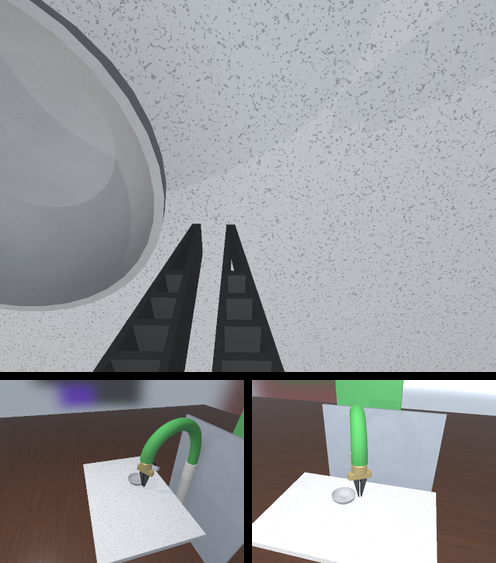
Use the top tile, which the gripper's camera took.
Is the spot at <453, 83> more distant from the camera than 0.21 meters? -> No
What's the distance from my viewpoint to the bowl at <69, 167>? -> The bowl at <69, 167> is at a depth of 12.7 centimeters.
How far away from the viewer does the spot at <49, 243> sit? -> The spot at <49, 243> has a depth from the camera of 13.5 centimeters.
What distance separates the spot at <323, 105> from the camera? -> The distance from the camera to the spot at <323, 105> is 11.7 centimeters.
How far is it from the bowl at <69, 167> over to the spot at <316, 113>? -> The distance separating the bowl at <69, 167> and the spot at <316, 113> is roughly 10.0 centimeters.
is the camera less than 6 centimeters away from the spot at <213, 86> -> No
